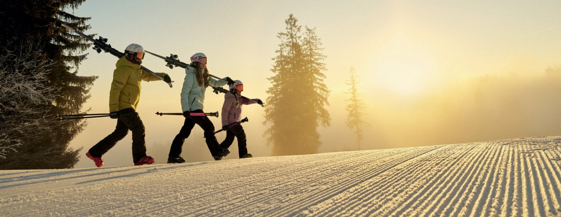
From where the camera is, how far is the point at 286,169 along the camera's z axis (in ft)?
11.4

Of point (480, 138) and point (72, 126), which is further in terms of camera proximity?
point (480, 138)

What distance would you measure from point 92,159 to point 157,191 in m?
3.30

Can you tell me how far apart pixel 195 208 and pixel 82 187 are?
4.93 ft

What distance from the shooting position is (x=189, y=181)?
2996 millimetres

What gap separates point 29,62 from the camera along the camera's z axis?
430 inches

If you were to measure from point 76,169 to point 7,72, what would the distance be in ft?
30.0

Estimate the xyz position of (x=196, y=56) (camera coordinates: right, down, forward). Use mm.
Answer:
(-1640, -1015, 6477)

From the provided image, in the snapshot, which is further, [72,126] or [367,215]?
[72,126]

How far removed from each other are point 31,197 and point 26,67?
1067cm

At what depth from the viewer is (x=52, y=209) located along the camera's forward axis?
2225 mm

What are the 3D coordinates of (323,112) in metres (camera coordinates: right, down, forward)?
(3.38, 0.34, 25.98)

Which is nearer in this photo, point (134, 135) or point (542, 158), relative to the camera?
point (542, 158)

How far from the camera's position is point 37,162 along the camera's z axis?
1251 centimetres

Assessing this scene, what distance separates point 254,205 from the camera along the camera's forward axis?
6.69ft

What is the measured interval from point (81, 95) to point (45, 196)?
13.6 m

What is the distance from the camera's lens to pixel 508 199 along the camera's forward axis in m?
1.87

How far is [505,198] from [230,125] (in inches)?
222

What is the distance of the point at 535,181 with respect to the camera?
225 cm

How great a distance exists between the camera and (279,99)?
25141 millimetres

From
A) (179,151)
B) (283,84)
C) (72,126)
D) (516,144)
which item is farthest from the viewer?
(283,84)

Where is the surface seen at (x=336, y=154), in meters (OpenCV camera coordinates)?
(0.90, 0.74, 5.31)

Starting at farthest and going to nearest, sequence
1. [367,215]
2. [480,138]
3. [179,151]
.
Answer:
[480,138]
[179,151]
[367,215]
